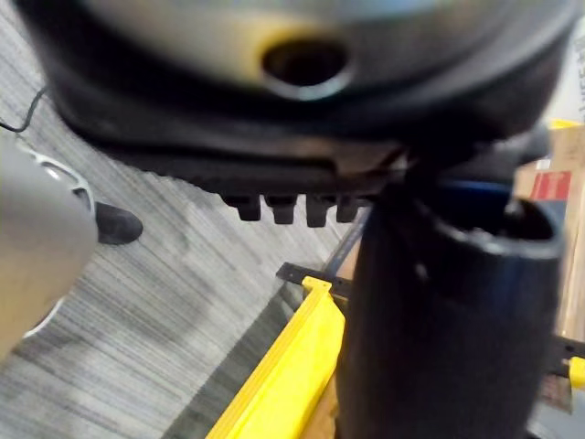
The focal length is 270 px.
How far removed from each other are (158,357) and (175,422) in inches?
7.85

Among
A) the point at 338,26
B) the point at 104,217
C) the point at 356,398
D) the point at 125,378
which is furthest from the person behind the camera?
the point at 125,378

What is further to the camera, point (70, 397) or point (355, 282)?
point (70, 397)

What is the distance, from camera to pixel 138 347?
625 mm

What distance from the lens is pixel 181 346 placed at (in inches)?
27.13

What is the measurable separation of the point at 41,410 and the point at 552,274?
80.6 centimetres

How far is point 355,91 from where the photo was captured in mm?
44

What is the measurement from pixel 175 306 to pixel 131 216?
0.244 meters

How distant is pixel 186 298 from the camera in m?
0.680

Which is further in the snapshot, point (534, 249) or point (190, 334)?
point (190, 334)

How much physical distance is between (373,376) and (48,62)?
79 mm

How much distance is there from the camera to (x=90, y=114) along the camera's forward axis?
0.044 meters

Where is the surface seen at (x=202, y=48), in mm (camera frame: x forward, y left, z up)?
(39, 15, 27)

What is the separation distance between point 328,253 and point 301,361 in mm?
451

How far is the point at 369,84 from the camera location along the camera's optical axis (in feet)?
0.141

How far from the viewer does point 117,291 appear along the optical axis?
1.914 ft

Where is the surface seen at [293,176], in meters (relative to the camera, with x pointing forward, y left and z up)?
(0.063, 0.002, 0.013)

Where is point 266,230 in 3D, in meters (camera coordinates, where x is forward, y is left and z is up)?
(0.814, 0.114, 0.013)

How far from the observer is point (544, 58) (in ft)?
0.143

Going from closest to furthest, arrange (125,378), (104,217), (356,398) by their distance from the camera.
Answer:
(356,398) < (104,217) < (125,378)

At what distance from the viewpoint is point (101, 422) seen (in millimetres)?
592

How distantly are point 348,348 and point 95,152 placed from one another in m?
0.651

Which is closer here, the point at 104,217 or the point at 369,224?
the point at 369,224
